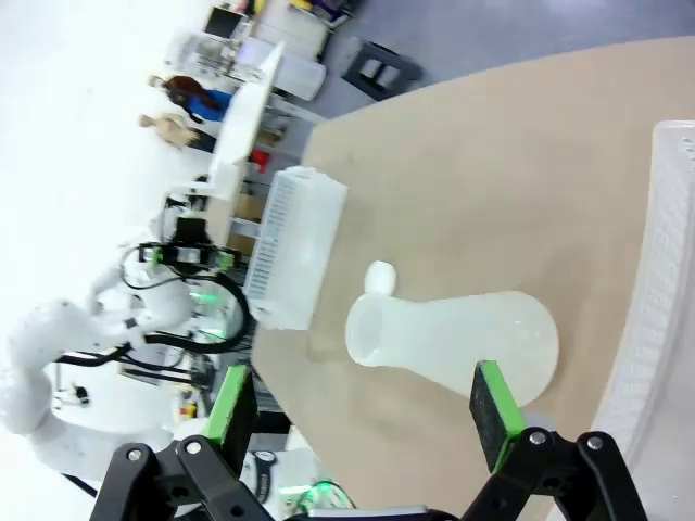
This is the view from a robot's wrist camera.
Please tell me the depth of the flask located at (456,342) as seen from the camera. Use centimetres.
24.9 centimetres

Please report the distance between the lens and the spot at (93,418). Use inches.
92.6 inches

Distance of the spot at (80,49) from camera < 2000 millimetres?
No

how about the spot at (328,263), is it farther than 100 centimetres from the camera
No

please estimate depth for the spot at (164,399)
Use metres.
2.668 metres

